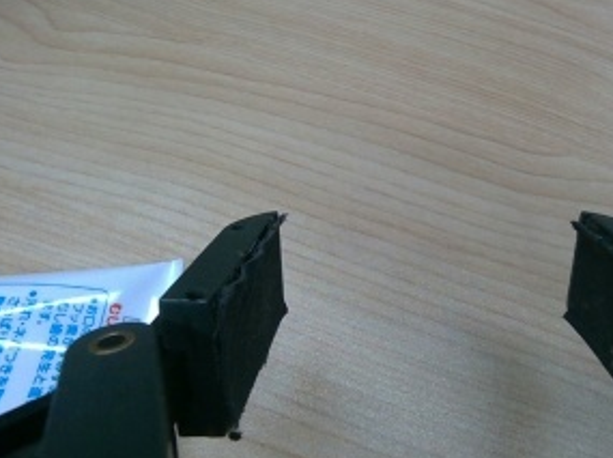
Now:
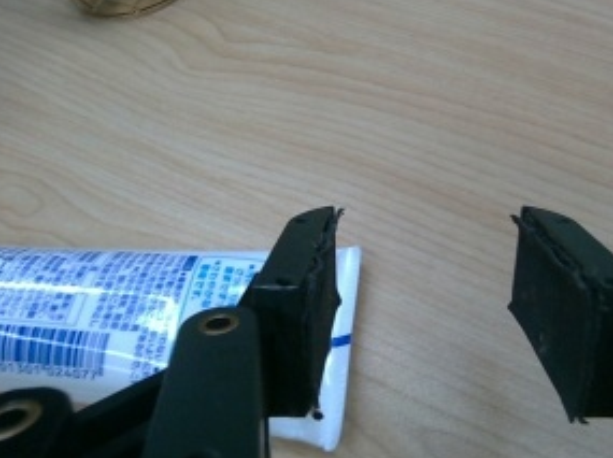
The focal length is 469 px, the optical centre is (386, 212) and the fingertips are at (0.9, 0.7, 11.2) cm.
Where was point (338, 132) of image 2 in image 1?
[178, 128]
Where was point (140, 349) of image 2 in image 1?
out of view
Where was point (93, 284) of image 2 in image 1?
out of view
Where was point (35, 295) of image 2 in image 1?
out of view
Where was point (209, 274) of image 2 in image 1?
out of view
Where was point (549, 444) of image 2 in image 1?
out of view
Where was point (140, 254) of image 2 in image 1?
out of view
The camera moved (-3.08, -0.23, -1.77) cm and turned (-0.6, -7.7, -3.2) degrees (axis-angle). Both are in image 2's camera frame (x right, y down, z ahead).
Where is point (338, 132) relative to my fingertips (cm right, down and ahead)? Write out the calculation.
Match in image 1: (178, 128)
Lens distortion: small
With the camera's turn undone = (178, 128) rotated by (0.6, 7.7, 3.2) degrees = (254, 118)
Disparity in x = 254 - 338 = -84 px
Pixels from centre = 254 - 386 = -132 px
Depth = (focal length * move right - pixels from centre * move ahead) / disparity = (469 * (-3.08) - (-132) * (-1.77)) / (-84) = (-1444.52 - 233.64) / (-84) = -1678.16 / (-84) = 20.0 cm
Right of the camera = (x - centre x) * depth / focal length = (338 - 386) * 20.0 / 469 = -2.0 cm
Down from the camera = (y - centre y) * depth / focal length = (132 - 212) * 20.0 / 469 = -3.4 cm
Offset = (right, down, depth) - fingertips = (-2.0, -3.4, 20.0) - (0.9, 0.7, 11.2) = (-2.9, -4.1, 8.8) cm
Would the fingertips close on that exact spot? no
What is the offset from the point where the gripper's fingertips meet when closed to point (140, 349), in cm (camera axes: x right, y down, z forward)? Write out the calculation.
Match in image 1: out of view, so can't triangulate
Depth by eye ~ 12.4 cm
Right of the camera = (x - centre x) * depth / focal length = (140 - 386) * 12.4 / 469 = -6.5 cm
Down from the camera = (y - centre y) * depth / focal length = (349 - 212) * 12.4 / 469 = 3.6 cm
Offset = (right, down, depth) - fingertips = (-6.5, 3.6, 12.4) - (0.9, 0.7, 11.2) = (-7.4, 2.9, 1.2) cm
Would the fingertips close on that exact spot? no
